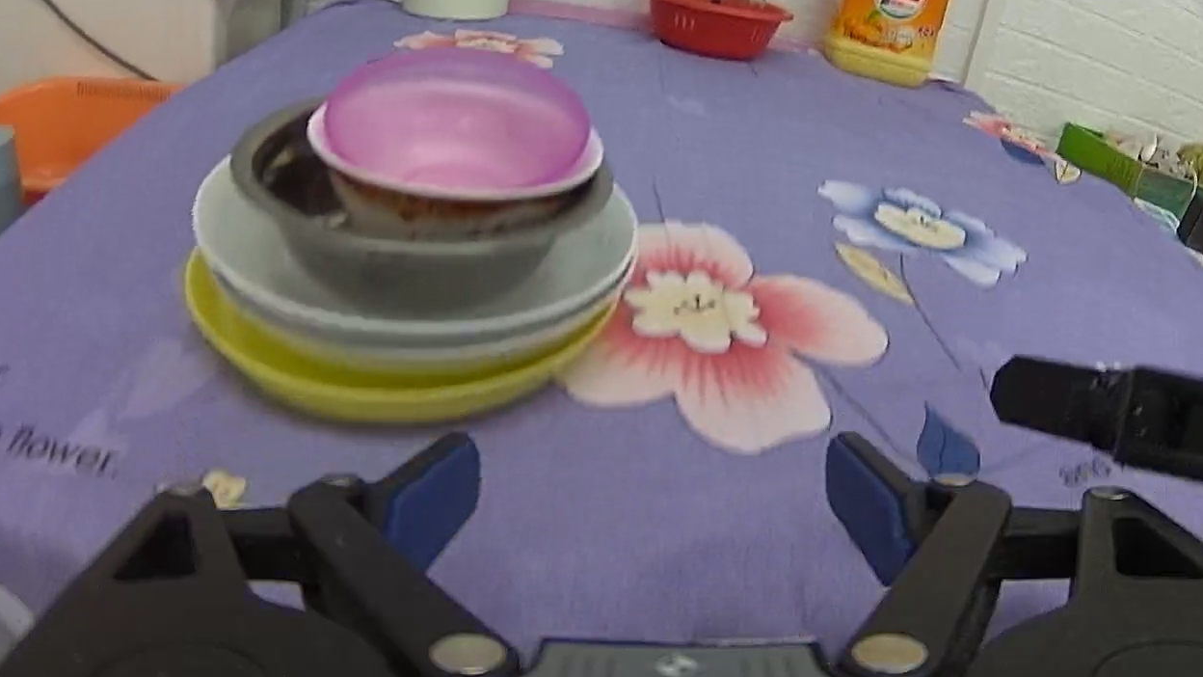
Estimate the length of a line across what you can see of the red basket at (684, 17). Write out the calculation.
Physical span ~ 14.2 cm
Opposite edges: (651, 10), (771, 37)
Apparent span = sqrt((771 - 651)**2 + (37 - 10)**2) = 123 px
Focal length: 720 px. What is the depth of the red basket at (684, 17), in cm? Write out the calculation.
Distance = focal length * physical span / apparent span = 720 * 14.2 / 123 = 83.1 cm
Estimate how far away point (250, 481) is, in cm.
18.1
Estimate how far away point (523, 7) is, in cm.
87.0
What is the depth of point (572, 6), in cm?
89.6
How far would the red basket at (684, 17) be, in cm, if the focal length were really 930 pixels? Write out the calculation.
Distance = focal length * physical span / apparent span = 930 * 14.2 / 123 = 107.4 cm
